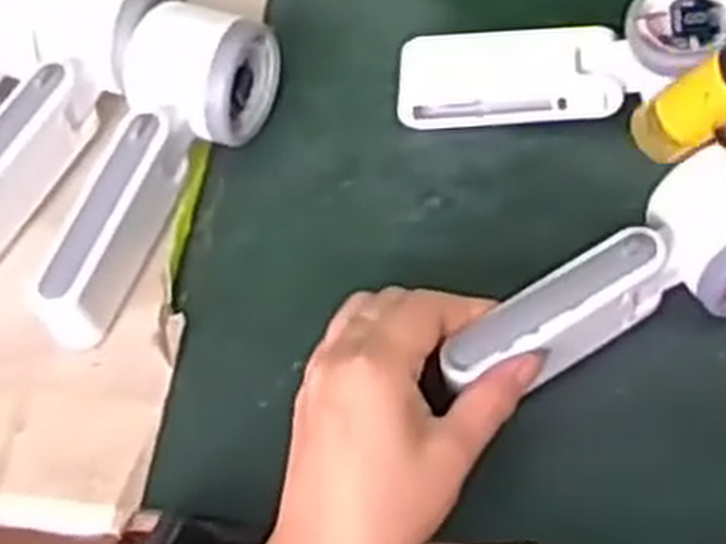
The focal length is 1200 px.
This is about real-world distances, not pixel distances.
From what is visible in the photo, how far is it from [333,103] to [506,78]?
8.5 cm

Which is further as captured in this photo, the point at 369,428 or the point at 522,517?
the point at 522,517

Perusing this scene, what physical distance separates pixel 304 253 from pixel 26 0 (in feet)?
0.592

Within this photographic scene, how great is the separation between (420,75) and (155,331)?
176 millimetres

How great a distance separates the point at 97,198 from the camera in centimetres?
51.4

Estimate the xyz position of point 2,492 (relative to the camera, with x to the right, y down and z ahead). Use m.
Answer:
(-0.145, 0.089, 0.493)

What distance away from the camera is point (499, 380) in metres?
0.448

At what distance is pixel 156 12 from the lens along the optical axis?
0.553m

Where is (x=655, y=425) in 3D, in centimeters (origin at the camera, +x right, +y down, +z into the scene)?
(11.9, 6.3, 48.3)

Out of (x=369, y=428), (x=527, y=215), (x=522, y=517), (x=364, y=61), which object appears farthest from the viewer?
(x=364, y=61)

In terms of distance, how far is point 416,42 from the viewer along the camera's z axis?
57.7 cm

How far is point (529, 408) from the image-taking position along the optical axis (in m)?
0.494

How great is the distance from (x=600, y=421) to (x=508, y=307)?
66 millimetres

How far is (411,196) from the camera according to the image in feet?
1.808

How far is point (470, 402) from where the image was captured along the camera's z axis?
440 millimetres

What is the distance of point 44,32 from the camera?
574mm

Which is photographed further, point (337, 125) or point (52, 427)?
point (337, 125)

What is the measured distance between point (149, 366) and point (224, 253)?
0.064 metres

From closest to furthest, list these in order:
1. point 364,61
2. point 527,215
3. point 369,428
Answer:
point 369,428, point 527,215, point 364,61

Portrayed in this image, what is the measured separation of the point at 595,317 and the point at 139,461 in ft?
0.638

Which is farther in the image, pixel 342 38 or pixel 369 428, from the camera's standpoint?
pixel 342 38

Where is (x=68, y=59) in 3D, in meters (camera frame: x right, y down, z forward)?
(-0.135, -0.097, 0.556)

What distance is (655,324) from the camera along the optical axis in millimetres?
505
